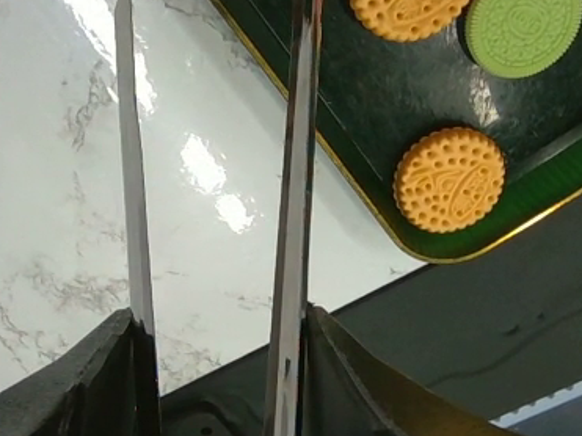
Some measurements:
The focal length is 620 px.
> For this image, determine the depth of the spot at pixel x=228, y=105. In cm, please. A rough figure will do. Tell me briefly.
I'd say 26 centimetres.
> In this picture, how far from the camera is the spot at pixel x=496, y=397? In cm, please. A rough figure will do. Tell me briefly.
36 centimetres, roughly.
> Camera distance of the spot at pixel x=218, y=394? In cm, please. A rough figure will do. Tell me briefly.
Close to 34 centimetres.
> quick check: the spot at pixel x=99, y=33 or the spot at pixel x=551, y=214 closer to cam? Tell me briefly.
The spot at pixel x=99, y=33 is closer.
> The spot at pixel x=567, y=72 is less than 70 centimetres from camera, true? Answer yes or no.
Yes
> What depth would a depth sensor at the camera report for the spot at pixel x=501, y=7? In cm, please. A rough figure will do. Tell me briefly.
The camera is 25 centimetres from the spot at pixel x=501, y=7.
